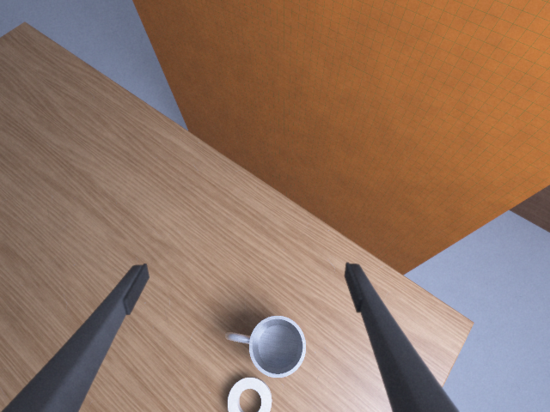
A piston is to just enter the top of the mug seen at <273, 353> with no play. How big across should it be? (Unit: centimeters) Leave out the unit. 6.3
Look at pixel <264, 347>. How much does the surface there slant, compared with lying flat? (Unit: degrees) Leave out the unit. 0
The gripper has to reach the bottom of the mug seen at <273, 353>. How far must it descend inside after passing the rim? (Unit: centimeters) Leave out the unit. 7.3
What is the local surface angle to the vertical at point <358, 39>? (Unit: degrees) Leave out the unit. 0
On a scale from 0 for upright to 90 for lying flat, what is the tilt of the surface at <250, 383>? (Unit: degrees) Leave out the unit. 89
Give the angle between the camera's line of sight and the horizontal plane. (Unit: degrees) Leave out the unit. 66
